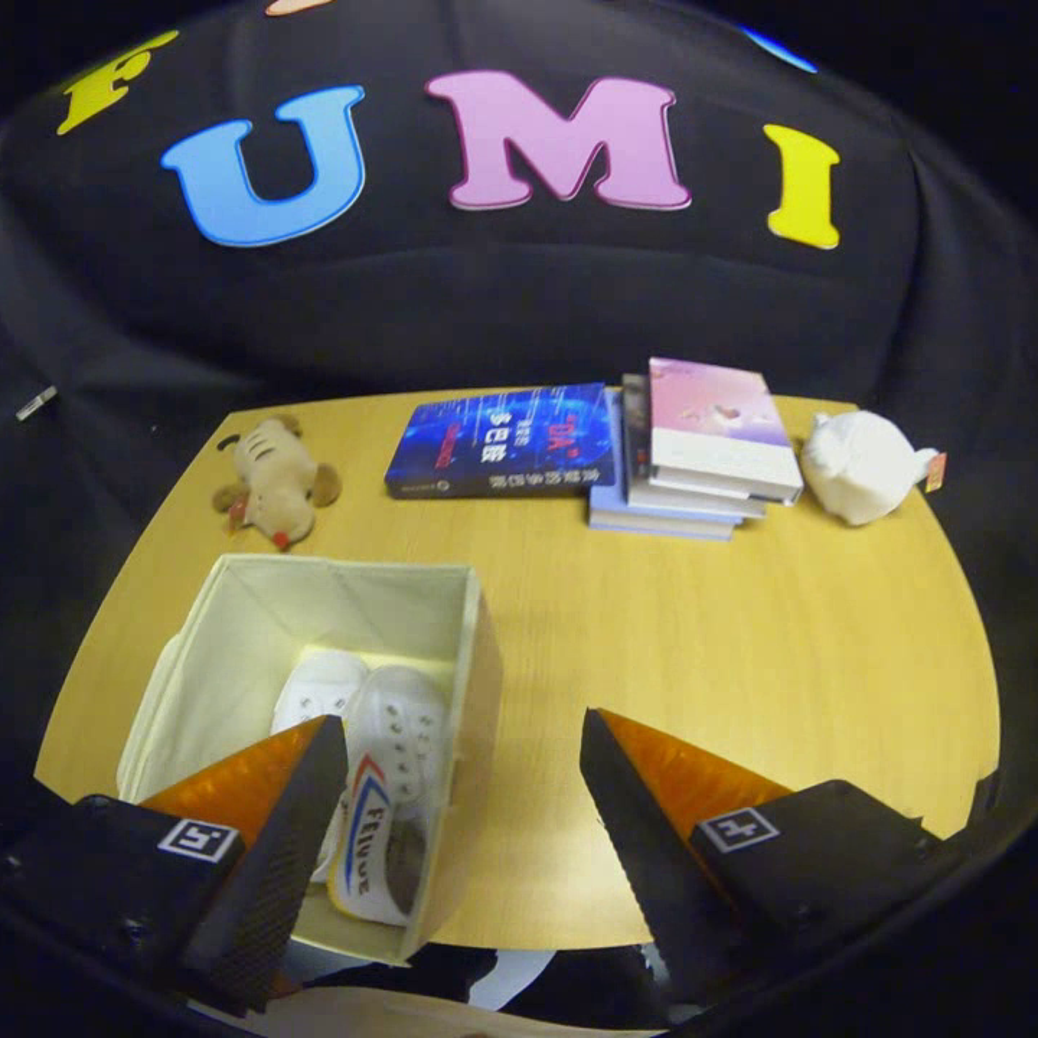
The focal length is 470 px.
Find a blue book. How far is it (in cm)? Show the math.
Position in the image: (498, 440)
Edge pixels: (394, 455), (616, 437)
Size in the image = √((616 - 394)² + (455 - 437)²) = 223 px
Physical size ≈ 26.3 cm
Depth = focal length · physical size / size in the image = 470 · 26.3 / 223 = 55.4 cm
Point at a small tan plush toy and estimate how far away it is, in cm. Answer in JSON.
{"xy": [277, 488], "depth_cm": 54.6}
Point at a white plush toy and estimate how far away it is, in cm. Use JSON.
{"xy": [864, 463], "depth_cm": 38.1}
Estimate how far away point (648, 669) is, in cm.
37.8
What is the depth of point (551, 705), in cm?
36.9
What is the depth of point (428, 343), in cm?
72.5
